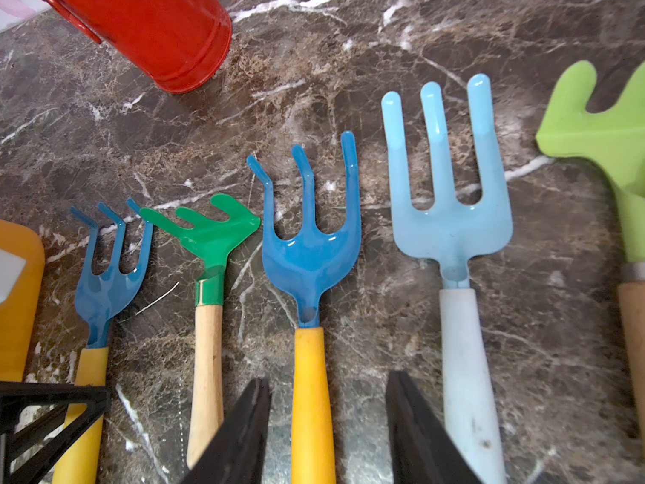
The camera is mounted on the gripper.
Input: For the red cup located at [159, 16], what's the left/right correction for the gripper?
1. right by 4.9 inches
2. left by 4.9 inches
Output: 2
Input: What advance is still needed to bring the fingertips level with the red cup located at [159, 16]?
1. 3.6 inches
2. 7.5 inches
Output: 2
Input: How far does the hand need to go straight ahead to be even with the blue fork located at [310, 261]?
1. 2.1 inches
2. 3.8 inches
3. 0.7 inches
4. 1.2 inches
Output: 2
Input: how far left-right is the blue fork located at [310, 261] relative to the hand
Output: left by 0.5 inches
